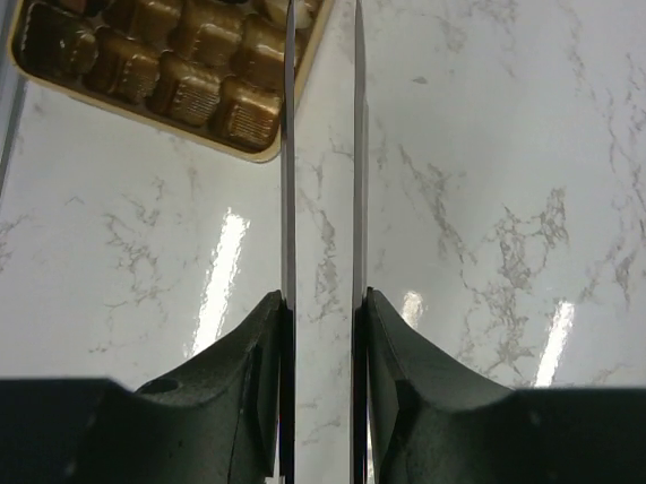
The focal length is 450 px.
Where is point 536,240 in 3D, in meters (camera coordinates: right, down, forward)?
(0.183, -0.001, 0.375)

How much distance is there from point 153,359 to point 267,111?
8.72 inches

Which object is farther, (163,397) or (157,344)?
(157,344)

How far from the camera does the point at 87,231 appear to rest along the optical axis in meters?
0.352

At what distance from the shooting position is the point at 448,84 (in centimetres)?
35.7

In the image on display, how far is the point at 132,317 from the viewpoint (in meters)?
0.362

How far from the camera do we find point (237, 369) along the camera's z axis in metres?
0.082

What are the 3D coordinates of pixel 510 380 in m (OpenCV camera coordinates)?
(0.166, 0.123, 0.388)

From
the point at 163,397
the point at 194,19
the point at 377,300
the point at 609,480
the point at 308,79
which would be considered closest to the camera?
the point at 609,480

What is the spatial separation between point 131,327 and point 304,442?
0.578 ft

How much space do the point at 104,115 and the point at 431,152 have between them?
0.260 m

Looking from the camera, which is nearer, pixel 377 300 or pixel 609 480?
pixel 609 480

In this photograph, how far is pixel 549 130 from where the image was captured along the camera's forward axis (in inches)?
14.41

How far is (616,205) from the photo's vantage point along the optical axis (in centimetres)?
37.6

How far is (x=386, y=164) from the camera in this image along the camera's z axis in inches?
14.21

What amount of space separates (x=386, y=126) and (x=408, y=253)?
4.18 inches

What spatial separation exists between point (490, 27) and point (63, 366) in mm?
444

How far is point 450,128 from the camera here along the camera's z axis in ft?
1.184

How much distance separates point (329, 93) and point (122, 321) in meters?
0.249

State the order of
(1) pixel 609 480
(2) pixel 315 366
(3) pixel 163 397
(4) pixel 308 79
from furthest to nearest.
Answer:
(2) pixel 315 366 → (4) pixel 308 79 → (3) pixel 163 397 → (1) pixel 609 480

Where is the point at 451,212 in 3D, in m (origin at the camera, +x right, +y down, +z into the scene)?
(0.107, -0.025, 0.368)

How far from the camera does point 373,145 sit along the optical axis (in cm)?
35.8

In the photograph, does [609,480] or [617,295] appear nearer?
[609,480]
